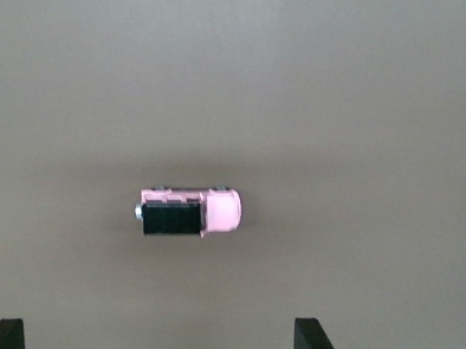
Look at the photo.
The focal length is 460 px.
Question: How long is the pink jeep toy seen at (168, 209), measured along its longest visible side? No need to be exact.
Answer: close to 0.13 m

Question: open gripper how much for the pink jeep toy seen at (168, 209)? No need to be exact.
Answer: My estimate is 0.05 m.

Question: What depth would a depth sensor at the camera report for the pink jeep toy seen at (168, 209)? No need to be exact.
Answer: It's 0.56 m away.

